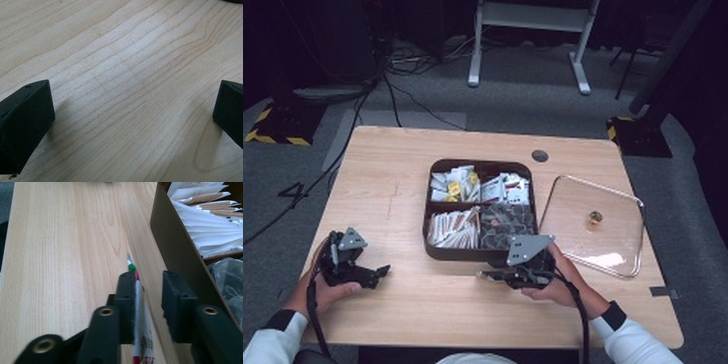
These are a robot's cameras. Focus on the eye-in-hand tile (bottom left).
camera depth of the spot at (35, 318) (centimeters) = 15.9
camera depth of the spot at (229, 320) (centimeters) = 6.1
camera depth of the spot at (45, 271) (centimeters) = 18.4
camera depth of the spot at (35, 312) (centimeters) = 16.2
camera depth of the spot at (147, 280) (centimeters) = 17.9
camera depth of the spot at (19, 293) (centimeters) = 17.1
